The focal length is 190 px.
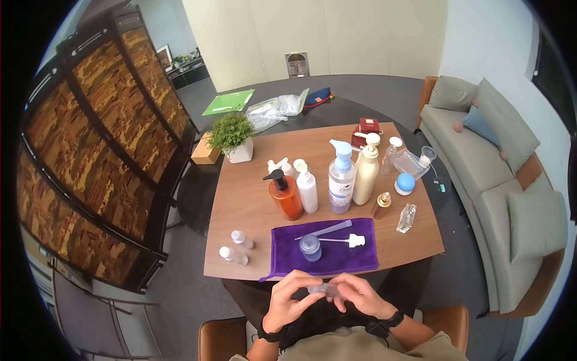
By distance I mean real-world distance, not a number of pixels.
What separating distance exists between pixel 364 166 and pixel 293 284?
286 millimetres

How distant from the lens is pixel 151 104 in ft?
3.25

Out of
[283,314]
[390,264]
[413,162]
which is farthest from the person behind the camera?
[413,162]

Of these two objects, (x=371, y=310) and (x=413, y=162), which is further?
(x=413, y=162)

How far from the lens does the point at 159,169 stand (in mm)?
1145

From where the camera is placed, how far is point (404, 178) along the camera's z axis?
0.50 m

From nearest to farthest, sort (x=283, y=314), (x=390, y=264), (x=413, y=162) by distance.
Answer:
(x=283, y=314) < (x=390, y=264) < (x=413, y=162)

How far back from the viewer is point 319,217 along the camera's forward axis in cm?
52.2

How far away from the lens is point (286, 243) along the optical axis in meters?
0.49

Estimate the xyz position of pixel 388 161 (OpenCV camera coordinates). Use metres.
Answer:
(0.291, -0.055, 0.564)

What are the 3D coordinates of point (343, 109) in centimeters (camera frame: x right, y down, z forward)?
(20.6, -33.3, 83.8)

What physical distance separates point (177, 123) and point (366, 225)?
1697 mm

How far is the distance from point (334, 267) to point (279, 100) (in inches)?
31.54

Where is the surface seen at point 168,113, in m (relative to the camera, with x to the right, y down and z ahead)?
(-1.135, -0.557, 1.228)

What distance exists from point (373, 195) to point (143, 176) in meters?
1.43

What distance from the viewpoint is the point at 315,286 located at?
0.985 ft

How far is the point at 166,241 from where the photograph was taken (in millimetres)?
1049

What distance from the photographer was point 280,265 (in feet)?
1.49

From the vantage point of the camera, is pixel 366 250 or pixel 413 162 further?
pixel 413 162

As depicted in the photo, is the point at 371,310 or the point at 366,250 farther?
the point at 366,250

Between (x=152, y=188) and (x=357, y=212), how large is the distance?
1.40 meters

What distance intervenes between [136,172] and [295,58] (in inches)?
79.97

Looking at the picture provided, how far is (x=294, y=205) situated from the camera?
0.47 m
